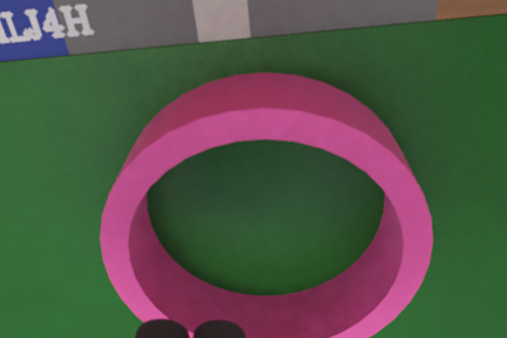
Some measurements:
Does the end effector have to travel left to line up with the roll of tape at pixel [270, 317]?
no

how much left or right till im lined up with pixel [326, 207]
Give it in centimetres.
right 3.9cm

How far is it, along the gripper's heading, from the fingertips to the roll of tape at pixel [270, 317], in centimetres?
about 3.6cm

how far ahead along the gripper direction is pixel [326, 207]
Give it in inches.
about 1.7in

